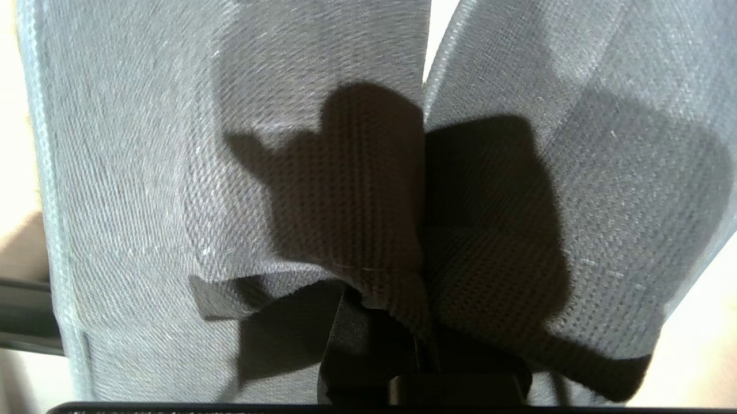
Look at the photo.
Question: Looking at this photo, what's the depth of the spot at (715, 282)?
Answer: Somewhere near 0.446 m.

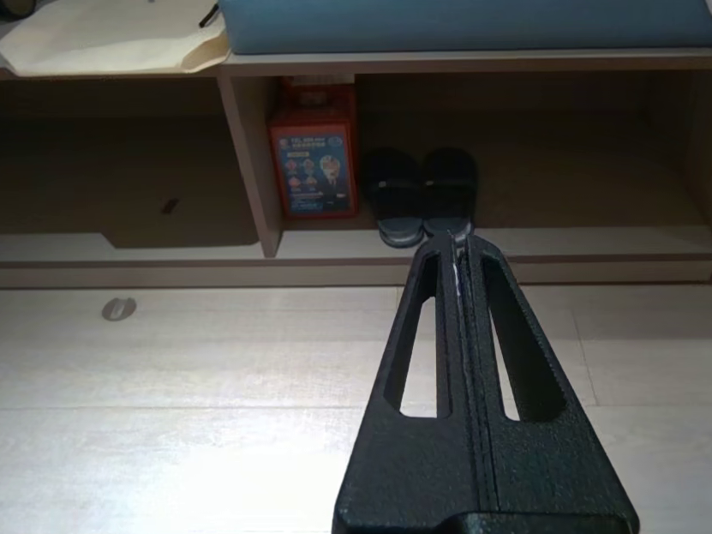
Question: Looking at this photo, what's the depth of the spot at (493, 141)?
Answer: Somewhere near 1.199 m.

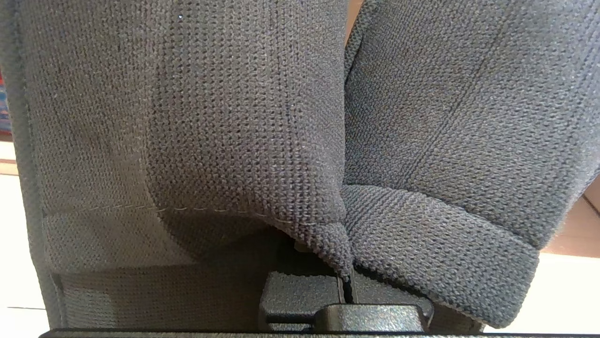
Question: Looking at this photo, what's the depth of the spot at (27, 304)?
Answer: Somewhere near 0.677 m.

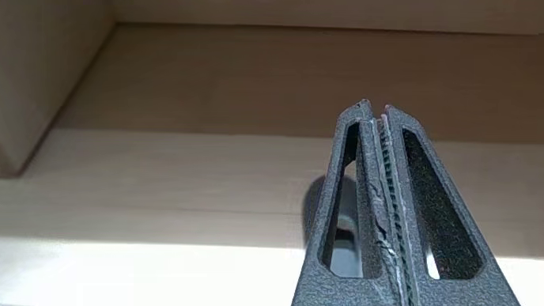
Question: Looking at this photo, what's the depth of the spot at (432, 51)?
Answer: Somewhere near 1.186 m.

